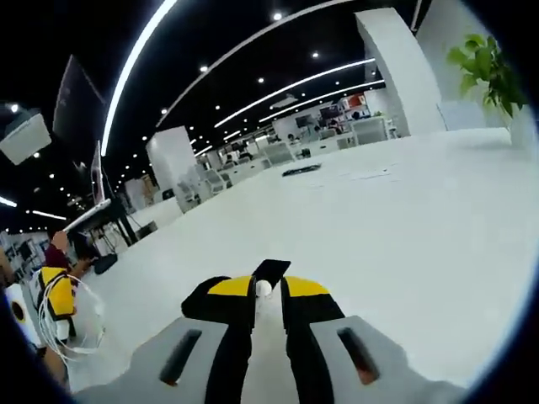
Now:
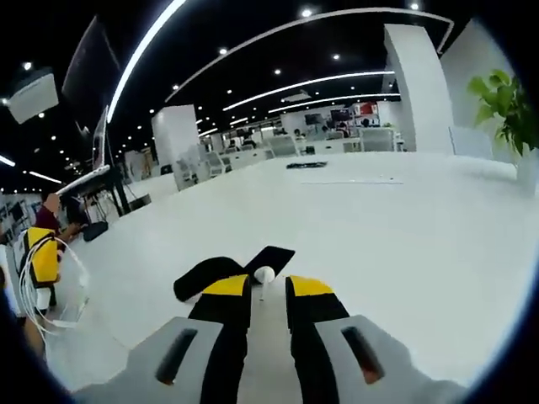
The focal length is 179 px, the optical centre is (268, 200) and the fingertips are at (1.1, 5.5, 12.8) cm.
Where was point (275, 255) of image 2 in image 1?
[272, 268]
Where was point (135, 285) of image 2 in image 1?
[148, 309]
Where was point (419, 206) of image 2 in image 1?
[415, 192]
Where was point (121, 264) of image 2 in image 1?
[134, 291]
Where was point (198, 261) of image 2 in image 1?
[201, 281]
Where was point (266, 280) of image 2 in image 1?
[262, 294]
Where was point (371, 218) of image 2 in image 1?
[367, 213]
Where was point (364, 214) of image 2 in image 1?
[359, 210]
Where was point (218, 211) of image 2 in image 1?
[219, 229]
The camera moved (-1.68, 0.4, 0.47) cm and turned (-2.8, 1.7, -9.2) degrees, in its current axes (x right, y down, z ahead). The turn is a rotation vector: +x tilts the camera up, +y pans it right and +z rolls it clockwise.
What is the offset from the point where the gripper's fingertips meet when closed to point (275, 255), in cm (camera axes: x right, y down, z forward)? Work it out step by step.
In image 1: (272, 268)
Lens distortion: too large to triangulate
Depth ≈ 17.2 cm
Right of the camera ≈ 0.8 cm
Down from the camera ≈ 5.5 cm
From the fingertips = (right, down, depth) - fingertips = (0.8, 5.5, 17.2) - (1.1, 5.5, 12.8) = (-0.3, 0.0, 4.4) cm
Would closing now pinch that exact spot? no
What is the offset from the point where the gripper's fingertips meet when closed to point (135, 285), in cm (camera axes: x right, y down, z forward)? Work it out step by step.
In image 1: (148, 309)
Lens distortion: too large to triangulate
Depth ≈ 14.5 cm
Right of the camera ≈ -15.3 cm
Down from the camera ≈ 9.8 cm
From the fingertips = (right, down, depth) - fingertips = (-15.3, 9.8, 14.5) - (1.1, 5.5, 12.8) = (-16.4, 4.3, 1.7) cm
Would closing now pinch that exact spot? no
